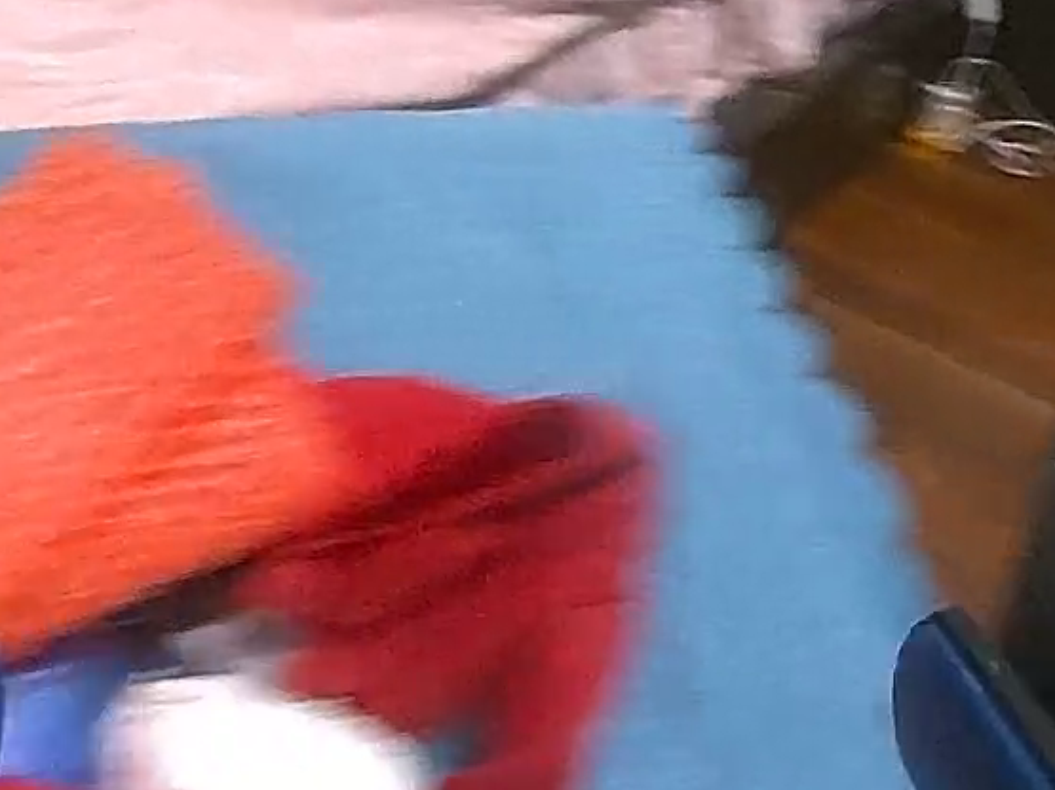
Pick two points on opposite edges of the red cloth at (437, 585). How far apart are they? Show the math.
True span ≈ 6.9 cm
Edges: (297, 537), (626, 650)
Span in the image = √((626 − 297)² + (650 − 537)²) = 348 px
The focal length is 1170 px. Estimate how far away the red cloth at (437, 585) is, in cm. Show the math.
Depth = focal length × true span / span in the image = 1170 × 6.9 / 348 = 23.2 cm
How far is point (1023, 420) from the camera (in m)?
1.126
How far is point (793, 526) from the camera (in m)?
0.313
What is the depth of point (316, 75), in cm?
69.1
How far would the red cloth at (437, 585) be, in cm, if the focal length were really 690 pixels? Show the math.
Depth = focal length × true span / span in the image = 690 × 6.9 / 348 = 13.7 cm
